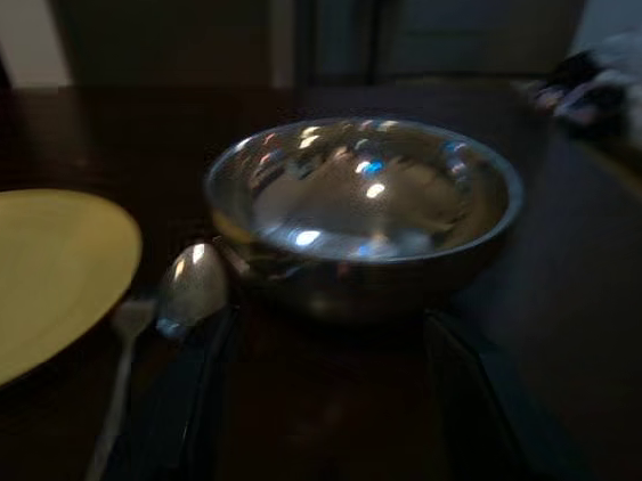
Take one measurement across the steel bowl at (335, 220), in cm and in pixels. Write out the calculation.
True size ≈ 13.2 cm
Edge pixels: (214, 223), (516, 216)
Apparent size = √((516 - 214)² + (223 - 216)²) = 302 px
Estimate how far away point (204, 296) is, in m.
0.222
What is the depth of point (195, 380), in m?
0.080
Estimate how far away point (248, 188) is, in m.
0.269
